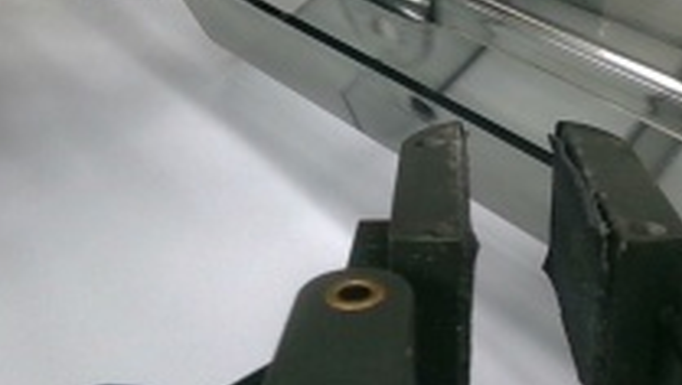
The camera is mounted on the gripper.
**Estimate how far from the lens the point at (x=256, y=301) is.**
Roughly 17 cm.

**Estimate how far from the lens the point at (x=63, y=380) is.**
Roughly 17 cm.

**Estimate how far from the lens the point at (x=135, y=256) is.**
Roughly 19 cm.

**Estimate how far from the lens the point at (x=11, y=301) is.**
Roughly 19 cm.

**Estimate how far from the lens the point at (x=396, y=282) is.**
Roughly 7 cm.

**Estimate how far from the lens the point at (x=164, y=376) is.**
Roughly 16 cm.

